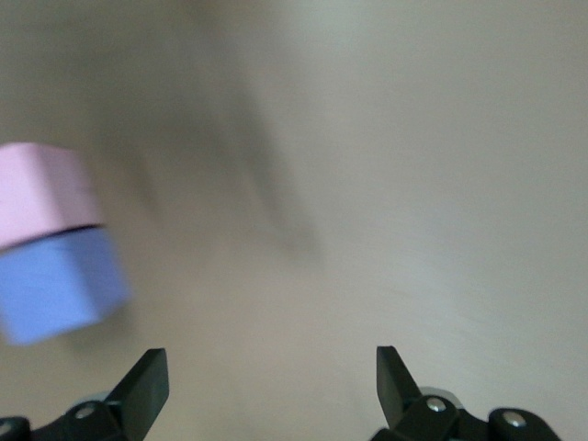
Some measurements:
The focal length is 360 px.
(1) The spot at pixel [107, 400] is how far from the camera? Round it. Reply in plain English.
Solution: From the lens, the spot at pixel [107, 400] is about 0.11 m away.
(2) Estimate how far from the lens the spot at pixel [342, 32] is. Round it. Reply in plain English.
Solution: The distance from the camera to the spot at pixel [342, 32] is 0.27 m.
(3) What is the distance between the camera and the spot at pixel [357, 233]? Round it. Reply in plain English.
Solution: Looking through the camera, the spot at pixel [357, 233] is about 0.28 m away.
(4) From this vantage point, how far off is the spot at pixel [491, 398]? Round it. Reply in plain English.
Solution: The camera is separated from the spot at pixel [491, 398] by 0.29 m.
